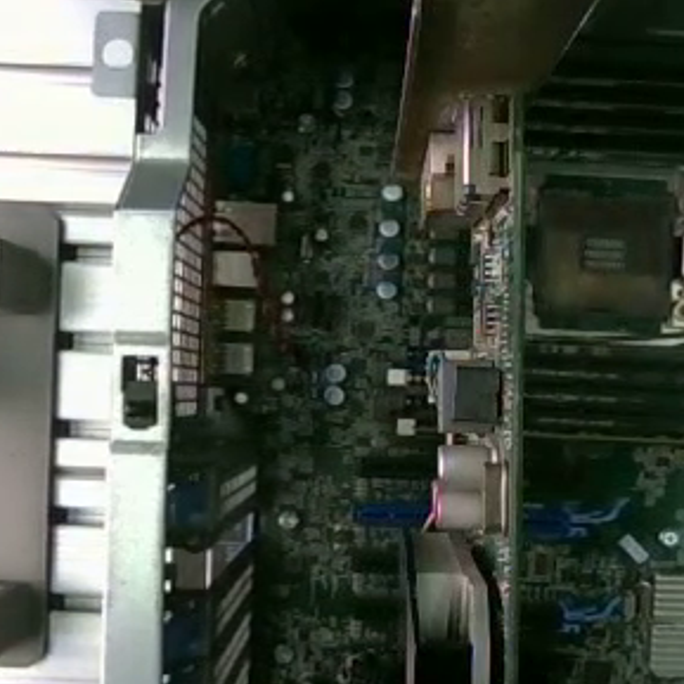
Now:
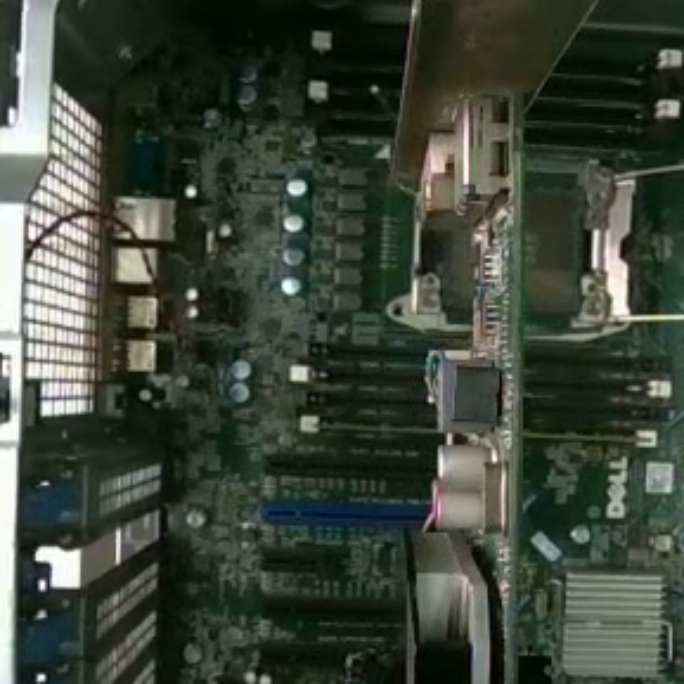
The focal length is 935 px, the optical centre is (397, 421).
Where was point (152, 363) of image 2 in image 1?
[249, 366]
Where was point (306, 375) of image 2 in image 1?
[403, 378]
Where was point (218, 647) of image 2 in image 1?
[309, 647]
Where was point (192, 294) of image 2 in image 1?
[288, 298]
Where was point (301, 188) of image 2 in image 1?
[396, 193]
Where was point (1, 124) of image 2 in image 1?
[140, 130]
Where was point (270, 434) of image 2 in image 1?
[363, 436]
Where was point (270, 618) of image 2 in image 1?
[362, 619]
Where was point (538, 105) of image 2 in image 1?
[626, 111]
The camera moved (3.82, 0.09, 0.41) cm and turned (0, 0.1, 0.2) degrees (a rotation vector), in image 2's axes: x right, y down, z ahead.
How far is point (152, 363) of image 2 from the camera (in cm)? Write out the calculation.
Match in image 1: (249, 366)
Lens distortion: small
With the camera's turn undone = (249, 366) rotated by (0, -0.1, -0.2) degrees = (247, 367)
Parallax in x = 247 - 152 = 95 px
Pixels from centre = 247 - 397 = -150 px
Depth = (focal length * move right - pixels from centre * move ahead) / parallax = (935 * 3.82 - (-150) * 0.41) / 95 = (3571.7 - (-61.5)) / 95 = 3633.2 / 95 = 38.2 cm
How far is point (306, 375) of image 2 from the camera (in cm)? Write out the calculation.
Match in image 1: (403, 378)
Lens distortion: small
With the camera's turn undone = (403, 378) rotated by (0, -0.1, -0.2) degrees = (401, 378)
Parallax in x = 401 - 306 = 95 px
Pixels from centre = 401 - 397 = 4 px
Depth = (focal length * move right - pixels from centre * move ahead) / parallax = (935 * 3.82 - 4 * 0.41) / 95 = (3571.7 - 1.64) / 95 = 3570.06 / 95 = 37.6 cm
